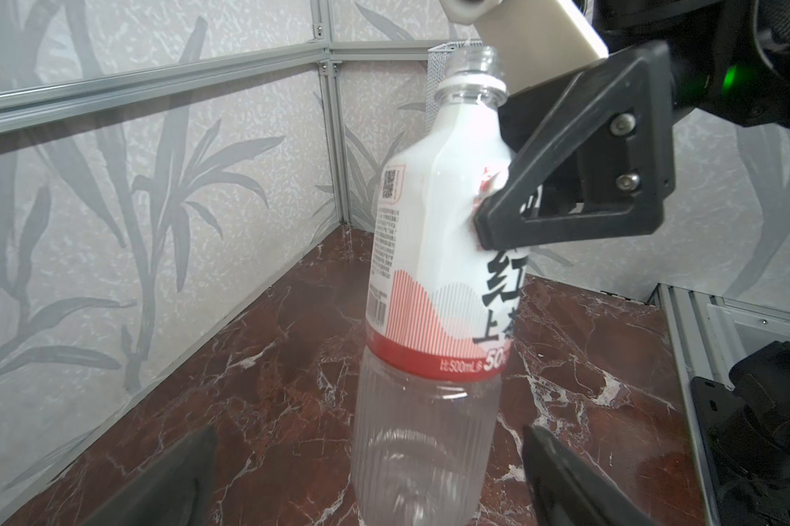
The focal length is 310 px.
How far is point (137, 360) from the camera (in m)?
0.513
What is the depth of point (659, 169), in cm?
12.2
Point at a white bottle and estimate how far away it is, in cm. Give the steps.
Position in the image: (443, 289)
Endpoints: (368, 290), (517, 305)
Apparent size = √((517 − 368)² + (305 − 290)²) = 150 px
Actual size ≈ 6.7 cm
Depth = focal length × actual size / apparent size = 310 × 6.7 / 150 = 13.8 cm
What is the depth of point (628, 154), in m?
0.121
